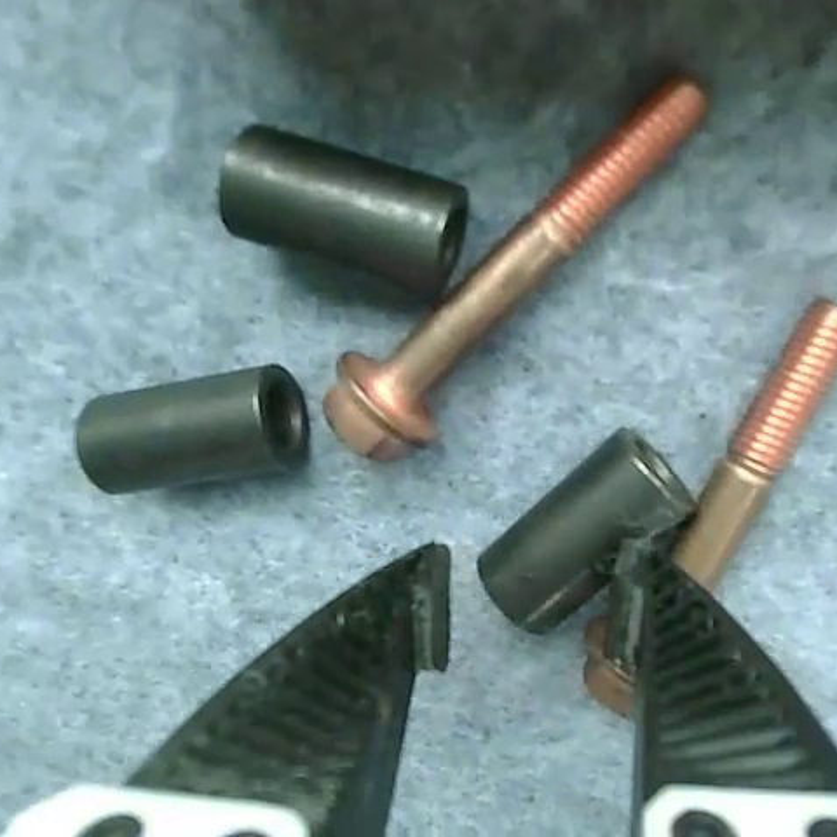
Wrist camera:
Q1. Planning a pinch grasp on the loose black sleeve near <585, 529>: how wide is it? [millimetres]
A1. About 16 millimetres.

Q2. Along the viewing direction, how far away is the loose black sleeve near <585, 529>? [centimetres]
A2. 12.3 centimetres.

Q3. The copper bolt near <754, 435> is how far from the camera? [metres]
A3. The copper bolt near <754, 435> sits about 0.123 metres away.

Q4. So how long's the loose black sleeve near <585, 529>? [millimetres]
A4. It's about 36 millimetres long.

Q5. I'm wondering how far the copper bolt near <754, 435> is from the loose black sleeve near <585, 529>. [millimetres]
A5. Estimated: 30 millimetres.

